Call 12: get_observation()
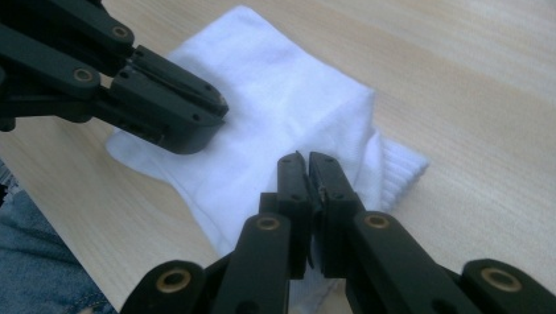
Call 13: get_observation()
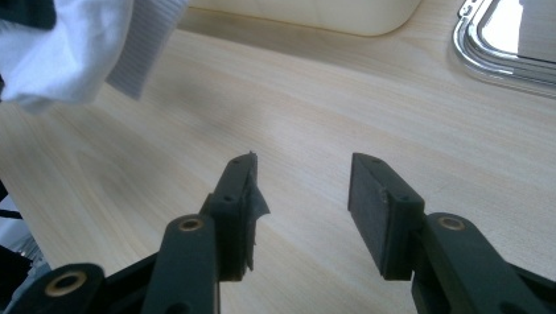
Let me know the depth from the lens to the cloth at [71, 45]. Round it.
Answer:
Seen from the camera, the cloth at [71, 45] lies at a depth of 5 inches.
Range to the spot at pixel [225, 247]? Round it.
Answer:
From the lens, the spot at pixel [225, 247] is about 3 inches away.
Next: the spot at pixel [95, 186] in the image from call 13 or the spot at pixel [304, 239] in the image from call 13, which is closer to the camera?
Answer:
Between the spot at pixel [95, 186] in the image from call 13 and the spot at pixel [304, 239] in the image from call 13, the one closer to the camera is the spot at pixel [304, 239] in the image from call 13.
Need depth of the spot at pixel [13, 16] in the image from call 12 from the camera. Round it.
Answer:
The distance from the camera to the spot at pixel [13, 16] in the image from call 12 is 4 inches.
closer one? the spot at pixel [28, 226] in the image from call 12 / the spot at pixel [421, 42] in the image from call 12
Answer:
Measured from the camera, the closer of the spot at pixel [28, 226] in the image from call 12 and the spot at pixel [421, 42] in the image from call 12 is the spot at pixel [421, 42] in the image from call 12.
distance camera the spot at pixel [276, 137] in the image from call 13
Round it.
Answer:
The z-distance from the camera to the spot at pixel [276, 137] in the image from call 13 is 7 inches.
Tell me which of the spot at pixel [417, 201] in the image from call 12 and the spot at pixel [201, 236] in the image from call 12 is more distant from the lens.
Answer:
Ranking the spot at pixel [417, 201] in the image from call 12 and the spot at pixel [201, 236] in the image from call 12 by depth, the farther comes out as the spot at pixel [201, 236] in the image from call 12.
